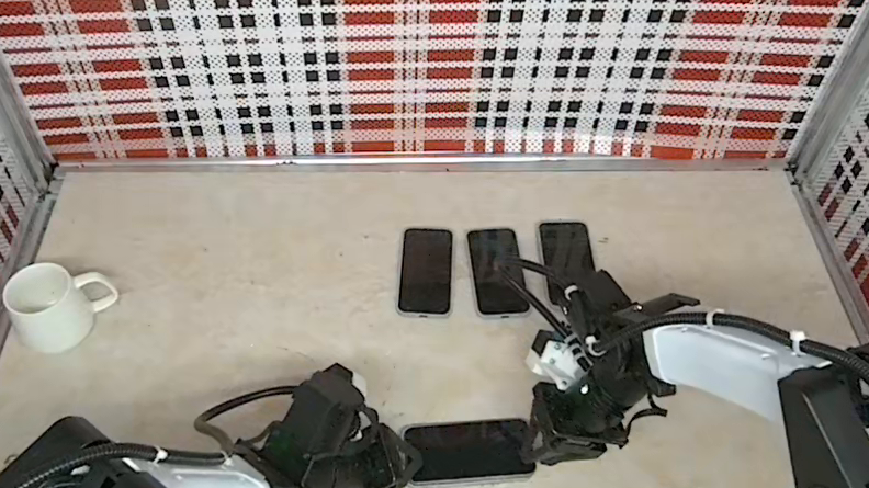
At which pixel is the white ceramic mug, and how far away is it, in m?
(49, 308), 0.974 m
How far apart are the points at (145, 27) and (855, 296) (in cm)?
105.8
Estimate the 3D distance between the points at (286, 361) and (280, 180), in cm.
33.0
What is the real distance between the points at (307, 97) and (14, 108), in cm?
42.1
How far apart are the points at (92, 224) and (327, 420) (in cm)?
61.6
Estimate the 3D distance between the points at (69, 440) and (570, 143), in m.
0.95
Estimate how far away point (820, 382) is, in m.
0.52
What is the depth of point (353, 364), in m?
1.01
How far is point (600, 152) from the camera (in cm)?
127.5
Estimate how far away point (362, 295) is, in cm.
108.5
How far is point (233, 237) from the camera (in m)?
1.17
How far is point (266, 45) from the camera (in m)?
1.12
